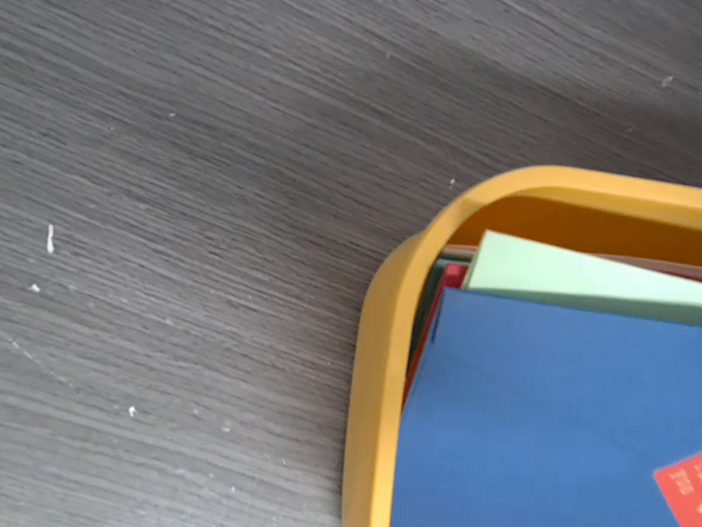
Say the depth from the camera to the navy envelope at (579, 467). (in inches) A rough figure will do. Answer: 7
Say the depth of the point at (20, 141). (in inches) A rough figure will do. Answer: 7
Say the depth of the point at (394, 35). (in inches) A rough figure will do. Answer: 9
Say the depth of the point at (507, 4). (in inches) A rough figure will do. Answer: 9
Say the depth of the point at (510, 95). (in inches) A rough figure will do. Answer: 9
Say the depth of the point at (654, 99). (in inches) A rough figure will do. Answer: 10
